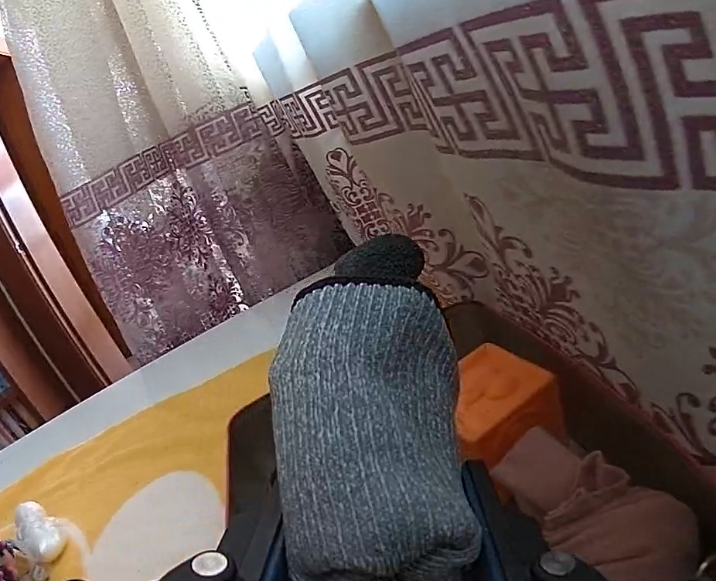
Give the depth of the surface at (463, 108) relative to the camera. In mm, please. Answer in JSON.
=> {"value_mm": 155}
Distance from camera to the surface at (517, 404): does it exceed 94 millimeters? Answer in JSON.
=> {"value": true}
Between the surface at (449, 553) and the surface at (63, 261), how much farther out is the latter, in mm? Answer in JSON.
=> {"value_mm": 1489}
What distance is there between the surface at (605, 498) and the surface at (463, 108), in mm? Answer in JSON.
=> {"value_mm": 146}
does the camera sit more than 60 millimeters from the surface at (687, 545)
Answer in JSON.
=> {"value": true}
